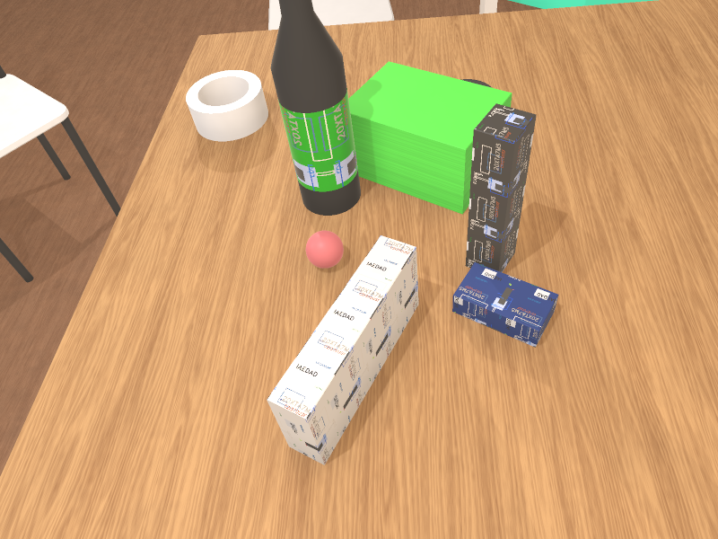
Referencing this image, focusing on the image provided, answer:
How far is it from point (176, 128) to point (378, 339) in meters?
0.529

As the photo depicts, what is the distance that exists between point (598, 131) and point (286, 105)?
42.6 centimetres

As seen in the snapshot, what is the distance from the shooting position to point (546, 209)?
68.2 centimetres

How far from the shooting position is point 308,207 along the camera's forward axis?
719mm

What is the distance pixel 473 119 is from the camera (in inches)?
25.57

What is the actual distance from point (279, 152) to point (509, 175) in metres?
0.392

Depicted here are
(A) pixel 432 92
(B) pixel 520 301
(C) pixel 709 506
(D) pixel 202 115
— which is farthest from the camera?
(D) pixel 202 115

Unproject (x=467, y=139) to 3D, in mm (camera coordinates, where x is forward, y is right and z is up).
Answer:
(627, 118, 142)

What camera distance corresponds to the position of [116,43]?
304.6cm

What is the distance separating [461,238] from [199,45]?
65.7 centimetres

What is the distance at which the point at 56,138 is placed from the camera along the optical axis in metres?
2.524

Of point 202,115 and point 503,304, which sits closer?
point 503,304

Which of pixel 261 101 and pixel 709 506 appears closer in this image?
pixel 709 506

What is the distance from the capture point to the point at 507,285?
0.579 m

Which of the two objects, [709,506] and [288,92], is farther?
[288,92]

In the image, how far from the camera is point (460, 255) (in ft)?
2.131

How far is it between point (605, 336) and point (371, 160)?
34.1cm

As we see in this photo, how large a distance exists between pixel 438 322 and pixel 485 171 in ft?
0.539

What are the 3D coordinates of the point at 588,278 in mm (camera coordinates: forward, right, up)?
(610, 244, -10)

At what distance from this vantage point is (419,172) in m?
0.682

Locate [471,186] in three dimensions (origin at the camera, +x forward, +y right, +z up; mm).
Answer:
(548, 108, 79)

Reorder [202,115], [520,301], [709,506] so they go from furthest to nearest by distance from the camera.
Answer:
[202,115], [520,301], [709,506]

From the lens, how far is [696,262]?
2.000 feet
